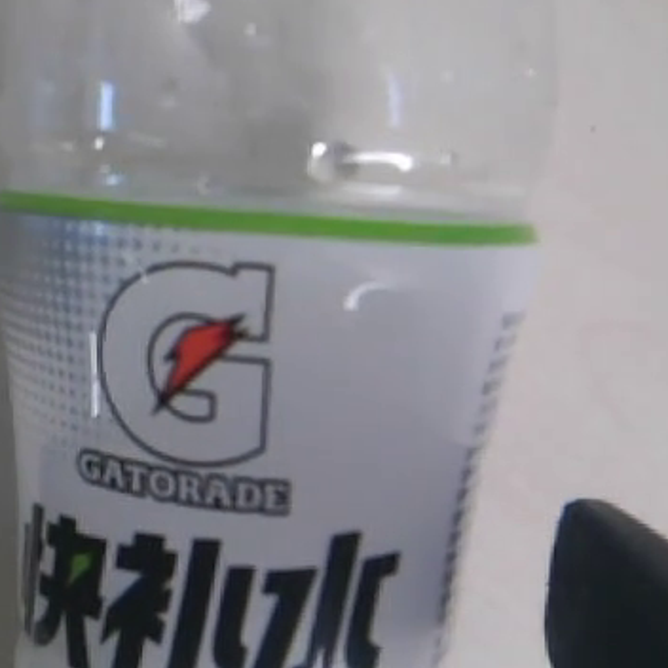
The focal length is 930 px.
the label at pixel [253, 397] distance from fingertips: 32 mm
